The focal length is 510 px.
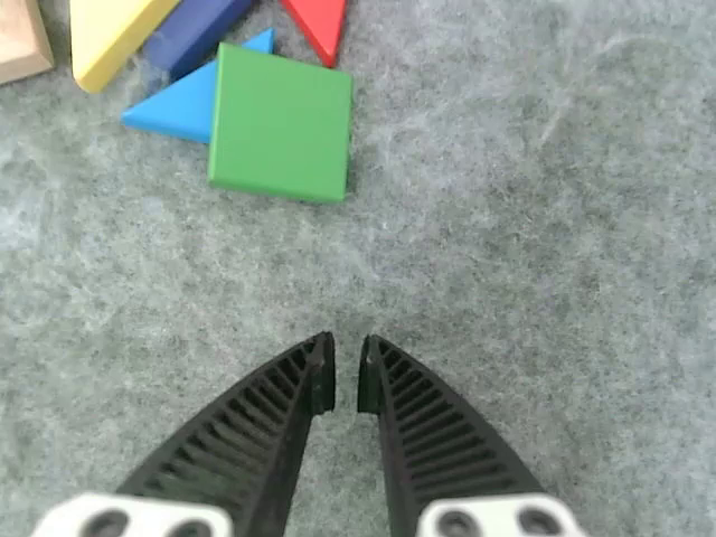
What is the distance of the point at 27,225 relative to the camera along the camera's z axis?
13.5 centimetres

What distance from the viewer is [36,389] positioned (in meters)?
0.131

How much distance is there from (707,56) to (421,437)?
14.5cm

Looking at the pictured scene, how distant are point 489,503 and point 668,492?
9.6 centimetres

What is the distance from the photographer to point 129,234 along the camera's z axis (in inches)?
5.42

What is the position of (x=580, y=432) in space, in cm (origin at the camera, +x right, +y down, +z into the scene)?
(6.2, 4.6, 13.8)

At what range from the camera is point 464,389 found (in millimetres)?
138

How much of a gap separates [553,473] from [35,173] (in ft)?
0.522

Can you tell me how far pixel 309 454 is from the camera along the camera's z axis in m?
0.133

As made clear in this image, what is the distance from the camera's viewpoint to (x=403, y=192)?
14.3cm

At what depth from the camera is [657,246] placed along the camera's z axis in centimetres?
14.5

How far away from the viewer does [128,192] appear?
139mm

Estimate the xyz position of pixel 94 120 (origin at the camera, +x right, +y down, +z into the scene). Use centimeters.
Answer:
(-7.0, -3.9, 14.0)

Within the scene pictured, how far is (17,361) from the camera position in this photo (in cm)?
13.1

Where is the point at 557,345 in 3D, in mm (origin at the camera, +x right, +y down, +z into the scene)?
(57, 23, 141)

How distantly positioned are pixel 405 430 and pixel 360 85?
9.6 centimetres

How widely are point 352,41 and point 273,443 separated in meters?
0.112

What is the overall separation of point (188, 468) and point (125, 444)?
61 mm
